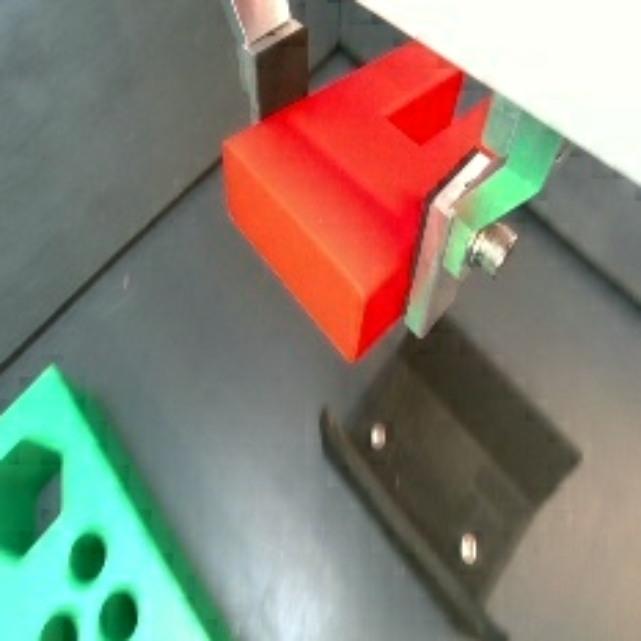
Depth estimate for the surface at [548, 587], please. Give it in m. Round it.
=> 0.27
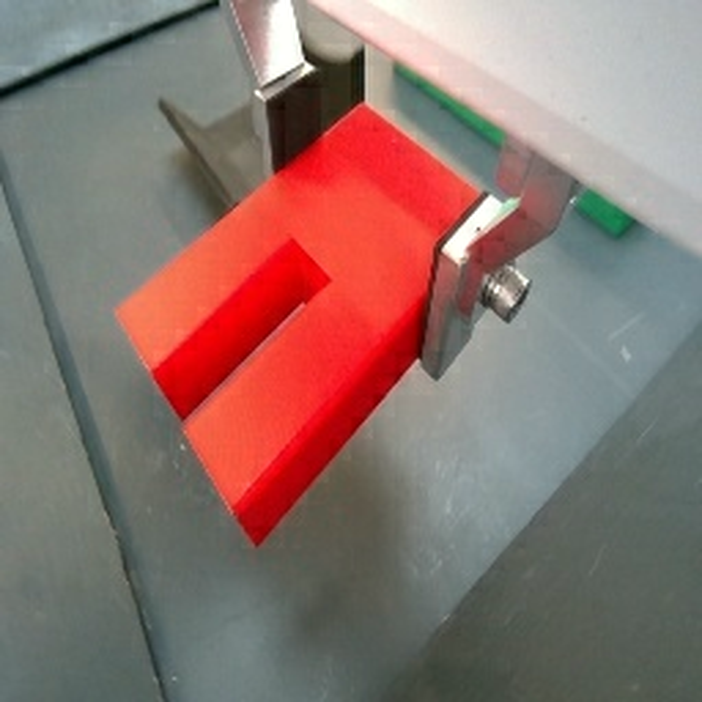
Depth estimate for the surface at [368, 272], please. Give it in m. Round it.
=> 0.13
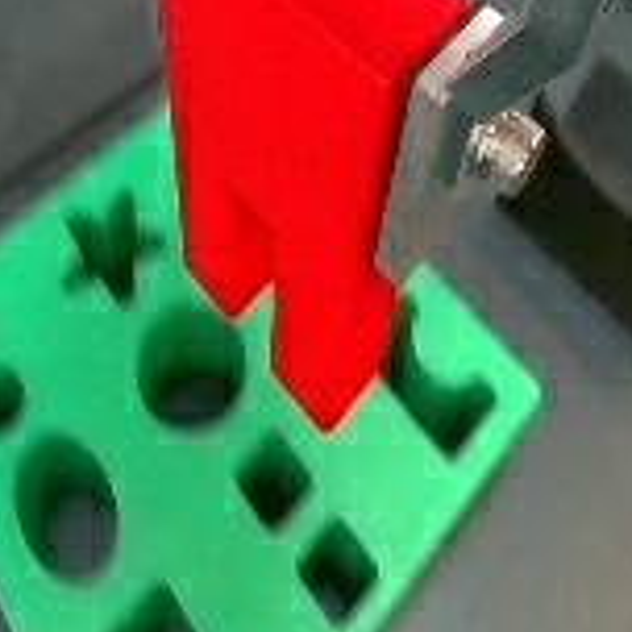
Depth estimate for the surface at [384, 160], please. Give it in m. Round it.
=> 0.12
